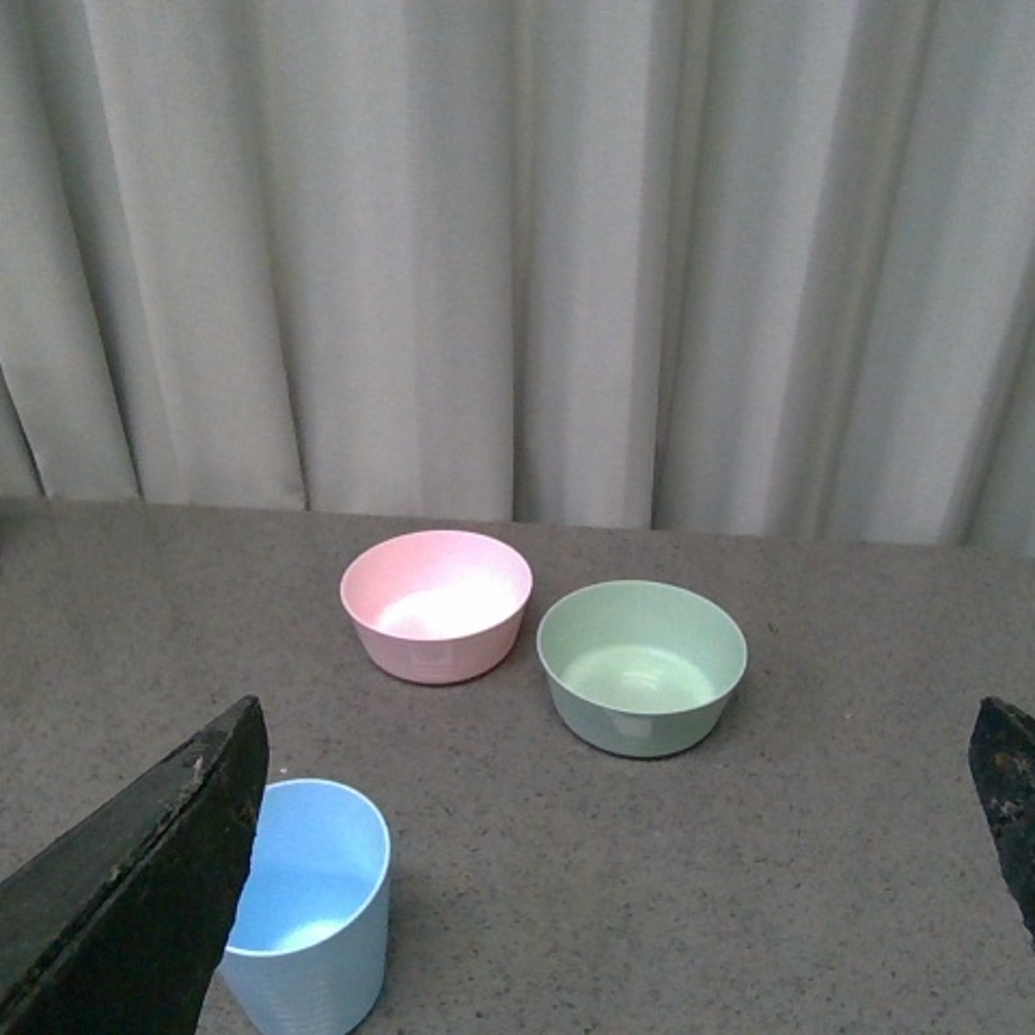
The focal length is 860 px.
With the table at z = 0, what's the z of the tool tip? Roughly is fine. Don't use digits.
Eleven inches
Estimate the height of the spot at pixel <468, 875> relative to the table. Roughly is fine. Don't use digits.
Zero inches
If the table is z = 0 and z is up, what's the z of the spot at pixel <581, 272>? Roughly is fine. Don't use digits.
Eight inches
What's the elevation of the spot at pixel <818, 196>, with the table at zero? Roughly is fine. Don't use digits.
Ten inches
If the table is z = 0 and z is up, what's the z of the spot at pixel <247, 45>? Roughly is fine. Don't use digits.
Thirteen inches
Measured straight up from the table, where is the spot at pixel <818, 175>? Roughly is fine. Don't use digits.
Ten inches
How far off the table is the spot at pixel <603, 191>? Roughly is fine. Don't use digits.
Ten inches
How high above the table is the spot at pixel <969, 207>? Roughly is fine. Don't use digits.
Ten inches
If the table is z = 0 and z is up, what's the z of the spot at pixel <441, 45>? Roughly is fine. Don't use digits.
Thirteen inches
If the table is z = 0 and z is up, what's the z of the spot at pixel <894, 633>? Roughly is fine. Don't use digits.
Zero inches
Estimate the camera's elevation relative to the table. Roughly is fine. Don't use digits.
Fourteen inches
